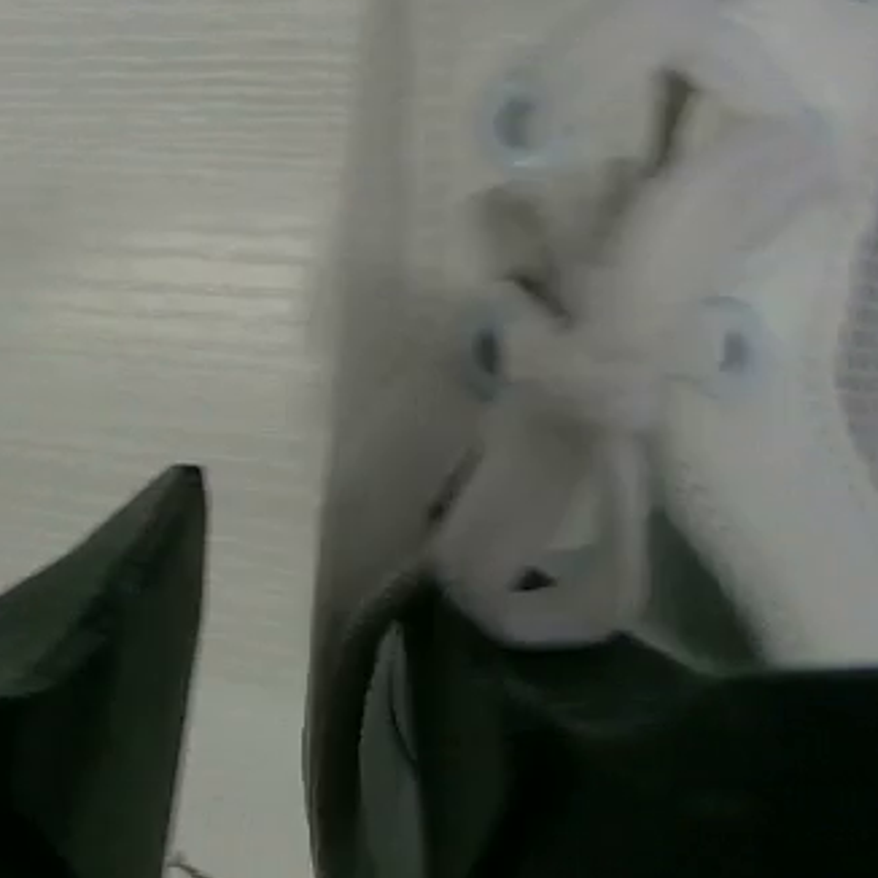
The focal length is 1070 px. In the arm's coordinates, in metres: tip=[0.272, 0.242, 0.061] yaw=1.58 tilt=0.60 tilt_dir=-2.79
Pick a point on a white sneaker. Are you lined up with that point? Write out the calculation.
White sneaker: at (741, 340)
Going straight down, the gripper lands at: (352, 398)
Gap right in the picture ~ 0.054 m
Gap up in the picture ~ 0.030 m
Picture right, in the arm's axes = (cos(yaw), sin(yaw)) = (cos(1.58), sin(1.58)) = (-0.009, 1.000)
Picture up, in the arm's axes = (-sin(yaw), cos(yaw)) = (-1.000, -0.009)
Move = gap right * picture right + gap up * picture up = 0.054 * (-0.009, 1.000) + 0.030 * (-1.000, -0.009) = (-0.030, 0.054) m
Target = tip + move = (0.272, 0.242) + (-0.030, 0.054) = (0.242, 0.296) m
Distance to move = sqrt((-0.030)**2 + 0.054**2) = 0.062 m
Lined up (within 0.02 m)? 0.062 >= 0.02, so no
